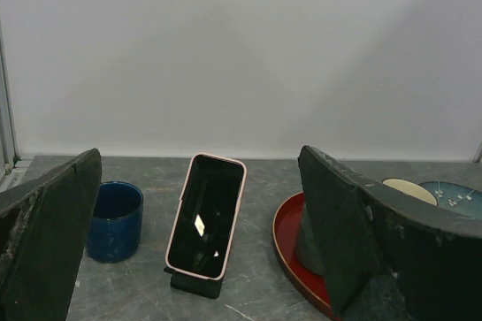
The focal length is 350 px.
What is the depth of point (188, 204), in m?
0.447
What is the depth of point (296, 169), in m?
0.782
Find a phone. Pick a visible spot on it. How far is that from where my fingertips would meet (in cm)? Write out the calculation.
Where the fingertips would meet: at (199, 157), depth ≈ 14.9 cm
Phone: at (197, 251), depth ≈ 43.2 cm
Forward = object depth − fingertip depth = 43.2 − 14.9 = 28.3 cm
Right of the fingertips ≈ -0.6 cm
Down from the fingertips ≈ 15.3 cm
Total distance = √(forward² + right² + down²) = √(28.3² + (-0.6)² + 15.3²) = 32.2 cm
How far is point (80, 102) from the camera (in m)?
0.734
